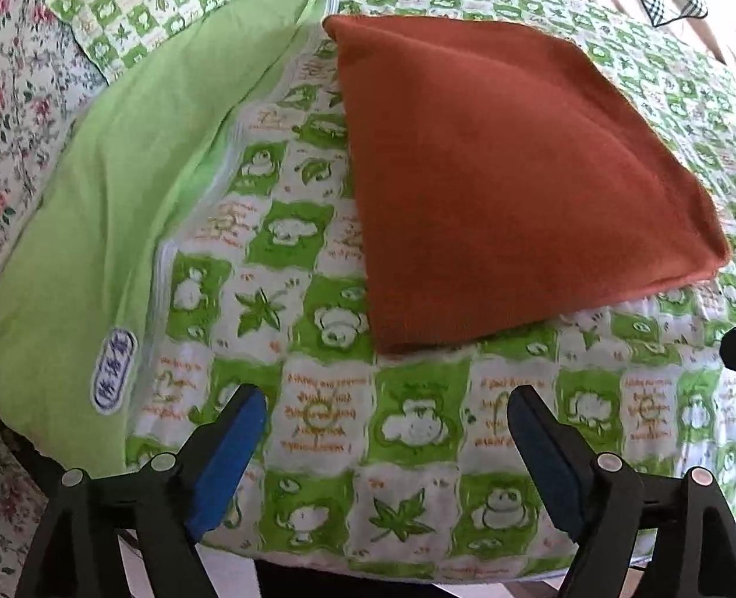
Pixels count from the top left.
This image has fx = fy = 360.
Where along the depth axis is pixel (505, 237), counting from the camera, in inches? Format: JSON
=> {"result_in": 6.2}
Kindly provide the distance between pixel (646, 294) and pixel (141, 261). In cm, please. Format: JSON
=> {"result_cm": 28.5}
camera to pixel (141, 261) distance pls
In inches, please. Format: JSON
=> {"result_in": 6.6}
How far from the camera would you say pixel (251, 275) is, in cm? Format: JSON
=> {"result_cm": 17.4}
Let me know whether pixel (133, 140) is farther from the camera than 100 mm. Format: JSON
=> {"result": true}
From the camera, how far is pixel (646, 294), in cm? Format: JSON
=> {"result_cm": 16.3}
